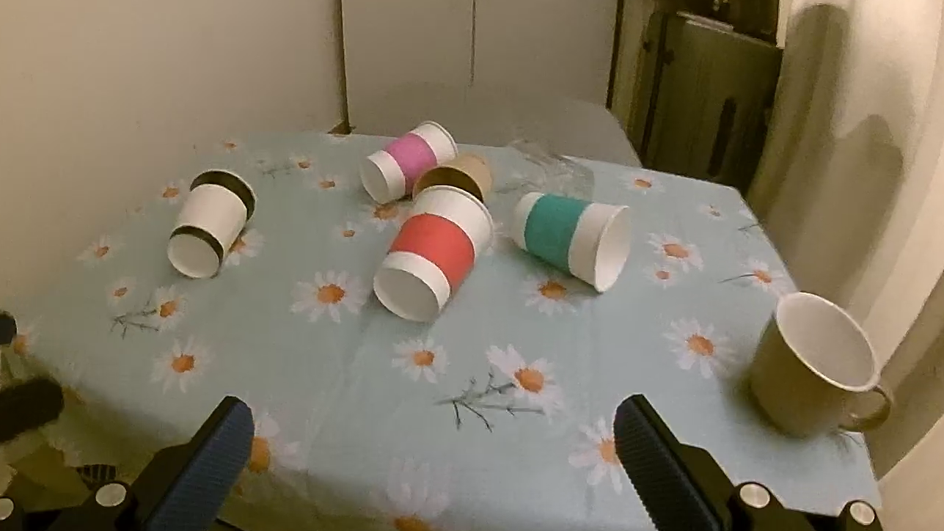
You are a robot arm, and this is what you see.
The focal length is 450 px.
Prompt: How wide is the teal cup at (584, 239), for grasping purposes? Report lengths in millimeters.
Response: about 60 millimeters

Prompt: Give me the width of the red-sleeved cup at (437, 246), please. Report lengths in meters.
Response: about 0.06 meters

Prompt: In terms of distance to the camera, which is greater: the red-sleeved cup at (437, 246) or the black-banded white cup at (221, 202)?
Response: the black-banded white cup

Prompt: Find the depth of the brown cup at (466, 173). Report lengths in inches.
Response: about 16 inches

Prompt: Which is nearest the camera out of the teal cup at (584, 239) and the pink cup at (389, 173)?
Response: the teal cup

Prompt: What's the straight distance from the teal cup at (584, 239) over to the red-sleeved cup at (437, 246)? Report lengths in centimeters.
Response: about 12 centimeters

